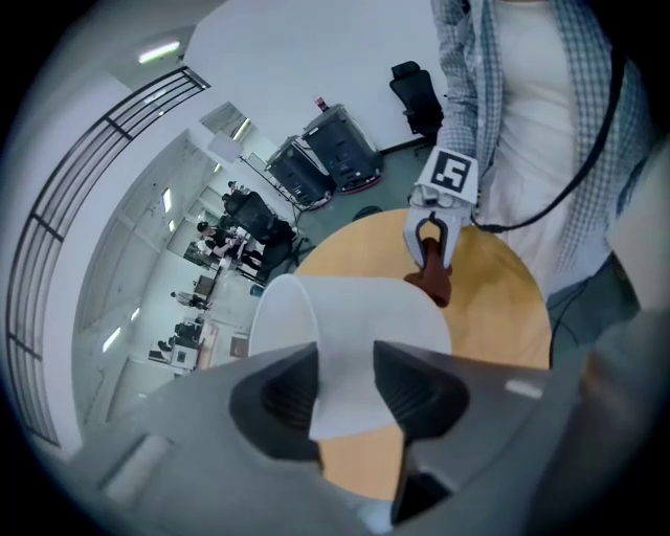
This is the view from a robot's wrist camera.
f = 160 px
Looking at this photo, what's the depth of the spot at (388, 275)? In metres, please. 0.472 metres.
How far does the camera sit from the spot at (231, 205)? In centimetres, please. 144.1 centimetres.
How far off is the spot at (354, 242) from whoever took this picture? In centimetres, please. 61.8 centimetres.
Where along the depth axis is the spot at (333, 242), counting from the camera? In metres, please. 0.692 metres.
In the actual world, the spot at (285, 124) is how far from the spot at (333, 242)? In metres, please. 2.312 metres.
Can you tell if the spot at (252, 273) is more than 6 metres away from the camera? No.
